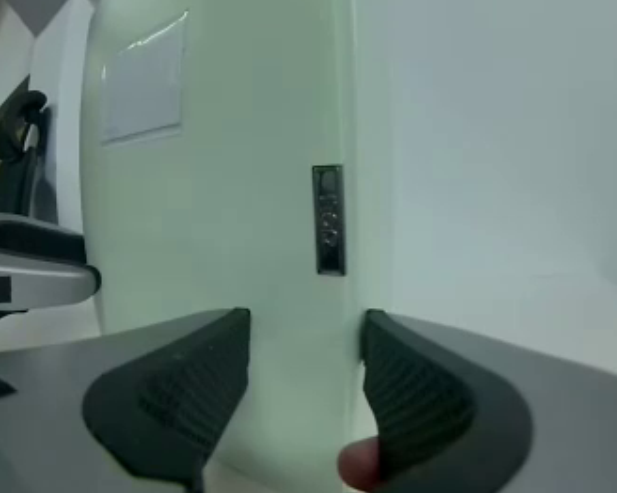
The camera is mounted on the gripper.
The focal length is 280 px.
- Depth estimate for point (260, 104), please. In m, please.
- Estimated at 0.098 meters.
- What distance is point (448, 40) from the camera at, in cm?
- 33.9 centimeters from the camera.
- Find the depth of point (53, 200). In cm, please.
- I'd estimate 59.7 centimeters.
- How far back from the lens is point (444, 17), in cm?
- Estimated at 32.9 centimeters.
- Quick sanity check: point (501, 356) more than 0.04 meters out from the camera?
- yep
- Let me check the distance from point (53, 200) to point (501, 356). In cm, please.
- It comes to 90.0 centimeters.
